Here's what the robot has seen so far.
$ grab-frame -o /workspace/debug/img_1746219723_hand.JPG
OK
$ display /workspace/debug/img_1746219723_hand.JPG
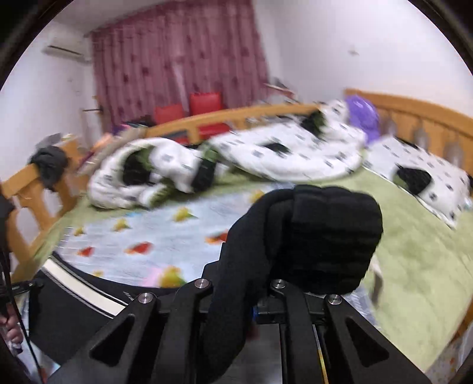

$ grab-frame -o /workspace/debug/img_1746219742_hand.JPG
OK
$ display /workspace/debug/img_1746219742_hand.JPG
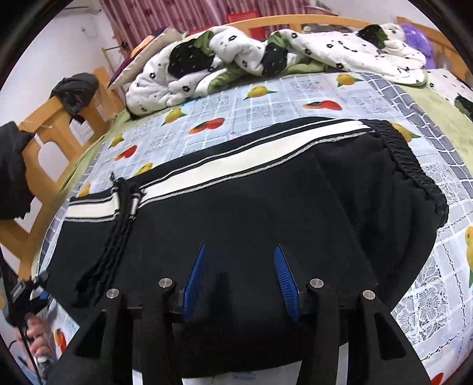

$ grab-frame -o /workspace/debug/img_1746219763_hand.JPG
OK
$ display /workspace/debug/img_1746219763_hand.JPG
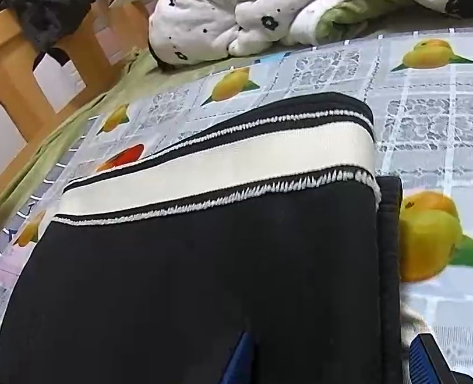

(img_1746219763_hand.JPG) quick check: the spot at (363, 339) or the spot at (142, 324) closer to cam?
The spot at (363, 339) is nearer the lens.

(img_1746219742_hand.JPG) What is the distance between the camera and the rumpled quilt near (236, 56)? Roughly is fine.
Close to 41 cm.

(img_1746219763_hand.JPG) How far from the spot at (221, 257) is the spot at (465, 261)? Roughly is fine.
It comes to 12 cm.

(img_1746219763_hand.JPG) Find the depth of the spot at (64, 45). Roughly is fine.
87 cm, roughly.

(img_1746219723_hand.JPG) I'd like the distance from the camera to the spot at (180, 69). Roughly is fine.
It's 173 cm away.

